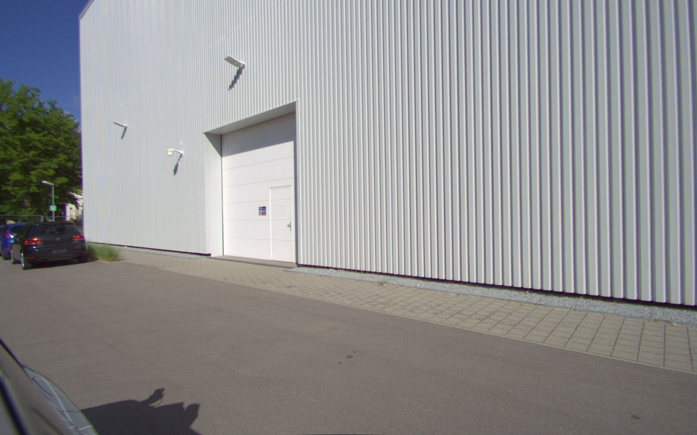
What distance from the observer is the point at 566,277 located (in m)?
5.50

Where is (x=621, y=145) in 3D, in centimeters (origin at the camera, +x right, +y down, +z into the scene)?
(386, -95, 502)

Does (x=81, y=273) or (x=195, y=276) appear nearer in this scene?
(x=195, y=276)

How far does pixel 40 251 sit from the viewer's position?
37.4 feet

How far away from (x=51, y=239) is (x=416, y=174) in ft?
38.1

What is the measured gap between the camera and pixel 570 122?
214 inches

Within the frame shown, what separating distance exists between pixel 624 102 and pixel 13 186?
160ft

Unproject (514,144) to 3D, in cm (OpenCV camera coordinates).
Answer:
(284, -117, 601)

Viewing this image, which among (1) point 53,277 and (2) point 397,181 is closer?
(2) point 397,181

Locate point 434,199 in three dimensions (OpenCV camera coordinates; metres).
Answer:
(1.74, -0.31, 6.90)

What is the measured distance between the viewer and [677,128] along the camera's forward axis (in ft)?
15.3

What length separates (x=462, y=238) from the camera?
6589 millimetres

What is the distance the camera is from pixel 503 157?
6095 mm

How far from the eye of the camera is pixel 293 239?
420 inches

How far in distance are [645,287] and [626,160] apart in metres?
1.71

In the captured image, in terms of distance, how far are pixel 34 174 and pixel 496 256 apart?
39507mm

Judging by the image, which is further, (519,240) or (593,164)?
(519,240)

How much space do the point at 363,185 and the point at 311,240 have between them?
2086mm

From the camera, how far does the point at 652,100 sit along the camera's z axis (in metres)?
4.84

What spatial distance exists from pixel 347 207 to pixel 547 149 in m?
4.21

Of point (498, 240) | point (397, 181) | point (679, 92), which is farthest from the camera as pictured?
point (397, 181)

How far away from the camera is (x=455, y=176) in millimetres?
6676

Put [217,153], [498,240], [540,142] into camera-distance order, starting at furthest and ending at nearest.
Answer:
1. [217,153]
2. [498,240]
3. [540,142]
